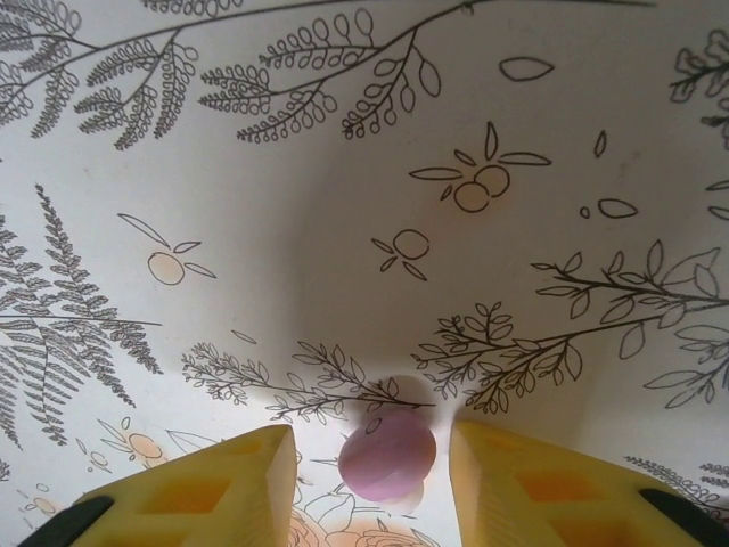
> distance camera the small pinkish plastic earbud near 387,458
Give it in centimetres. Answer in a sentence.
The small pinkish plastic earbud near 387,458 sits 8.6 centimetres from the camera.
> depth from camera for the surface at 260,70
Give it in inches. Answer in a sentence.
Looking through the camera, the surface at 260,70 is about 2.6 inches away.
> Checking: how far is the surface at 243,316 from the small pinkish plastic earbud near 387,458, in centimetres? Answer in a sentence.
The 3D distance between the surface at 243,316 and the small pinkish plastic earbud near 387,458 comes to 4.1 centimetres.
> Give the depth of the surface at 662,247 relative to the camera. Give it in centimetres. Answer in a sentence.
Seen from the camera, the surface at 662,247 lies at a depth of 6.4 centimetres.
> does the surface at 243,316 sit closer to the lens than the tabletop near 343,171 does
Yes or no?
no
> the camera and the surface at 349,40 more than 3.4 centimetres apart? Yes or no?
yes
